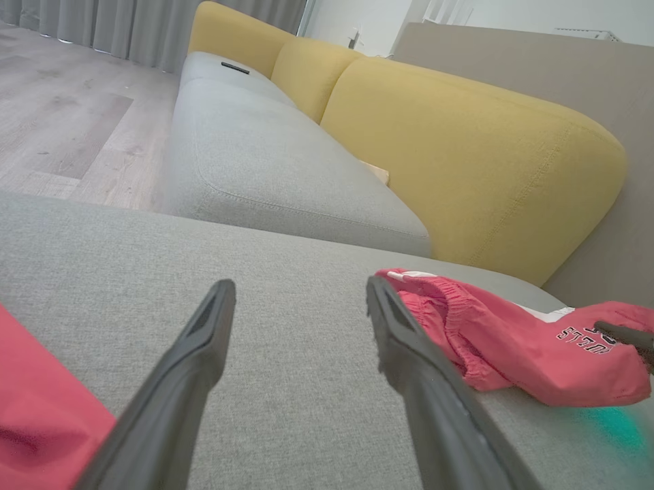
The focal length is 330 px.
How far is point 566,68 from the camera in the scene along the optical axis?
974 mm

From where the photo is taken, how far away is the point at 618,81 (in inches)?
33.54

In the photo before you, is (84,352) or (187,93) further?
(187,93)

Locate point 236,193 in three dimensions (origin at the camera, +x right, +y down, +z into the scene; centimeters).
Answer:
(-15.4, -8.7, 55.7)

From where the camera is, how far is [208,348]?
76 millimetres

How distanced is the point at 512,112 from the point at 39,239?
0.863 meters

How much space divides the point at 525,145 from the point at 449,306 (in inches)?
22.66

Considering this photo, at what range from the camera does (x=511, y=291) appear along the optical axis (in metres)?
0.562

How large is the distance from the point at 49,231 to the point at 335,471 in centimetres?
27.9

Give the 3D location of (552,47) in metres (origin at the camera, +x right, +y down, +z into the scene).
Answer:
(0.659, -0.581, 1.025)

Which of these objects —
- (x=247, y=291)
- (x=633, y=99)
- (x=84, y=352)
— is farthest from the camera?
(x=633, y=99)

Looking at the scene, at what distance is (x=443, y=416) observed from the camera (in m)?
0.063

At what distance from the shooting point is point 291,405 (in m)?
0.197

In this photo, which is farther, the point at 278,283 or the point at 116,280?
the point at 278,283

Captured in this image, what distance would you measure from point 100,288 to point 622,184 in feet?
3.219

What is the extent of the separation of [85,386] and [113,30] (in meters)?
3.692

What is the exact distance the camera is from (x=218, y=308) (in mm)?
88

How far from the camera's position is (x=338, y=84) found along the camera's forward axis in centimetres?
151.8

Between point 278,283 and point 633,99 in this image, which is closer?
point 278,283

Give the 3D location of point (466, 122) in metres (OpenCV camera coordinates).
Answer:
(0.335, -0.297, 0.841)

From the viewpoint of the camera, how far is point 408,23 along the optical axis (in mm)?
1698

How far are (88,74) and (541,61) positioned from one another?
244.2cm

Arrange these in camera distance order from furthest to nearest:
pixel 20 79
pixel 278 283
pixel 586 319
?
1. pixel 20 79
2. pixel 586 319
3. pixel 278 283
